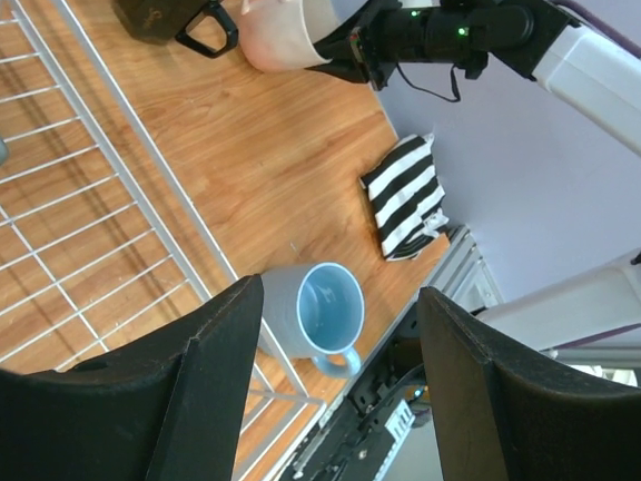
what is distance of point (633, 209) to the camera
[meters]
0.607 meters.
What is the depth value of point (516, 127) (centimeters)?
64.6 centimeters.
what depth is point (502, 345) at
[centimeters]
8.8 centimeters.
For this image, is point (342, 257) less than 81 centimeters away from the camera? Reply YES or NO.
YES.
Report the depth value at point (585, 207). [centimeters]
64.8 centimeters.
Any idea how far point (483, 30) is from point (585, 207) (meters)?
0.395 meters.
